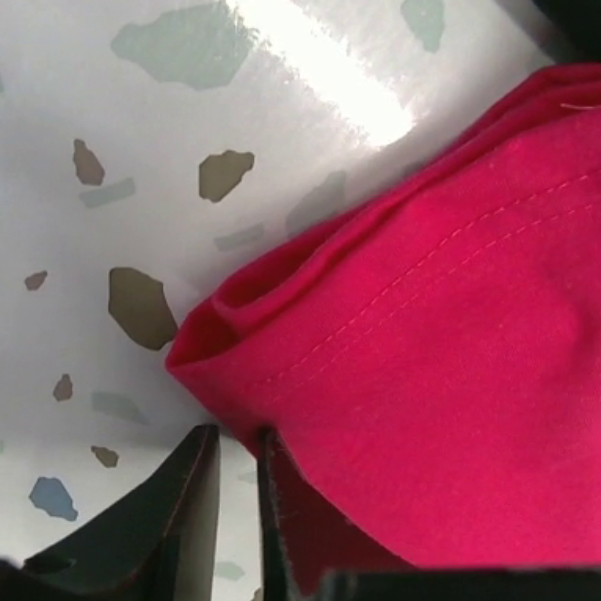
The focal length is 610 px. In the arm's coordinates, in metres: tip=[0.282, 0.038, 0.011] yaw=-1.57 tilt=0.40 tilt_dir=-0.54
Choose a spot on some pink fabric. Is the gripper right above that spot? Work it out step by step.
Pink fabric: at (502, 360)
Spot straight below the gripper: (236, 438)
Offset right in the picture ≈ 0.064 m
Offset up in the picture ≈ 0.018 m
Picture right, in the arm's axes = (cos(yaw), sin(yaw)) = (cos(-1.57), sin(-1.57)) = (0.001, -1.000)
Picture up, in the arm's axes = (-sin(yaw), cos(yaw)) = (1.000, 0.001)
Move = offset right × picture right + offset up × picture up = 0.064 × (0.001, -1.000) + 0.018 × (1.000, 0.001) = (0.018, -0.064) m
New position = tip + move = (0.282, 0.038) + (0.018, -0.064) = (0.300, -0.026) m
Distance to move = √(0.018² + (-0.064)²) = 0.066 m
Lined up (within 0.02 m)? 0.066 ≥ 0.02, so no
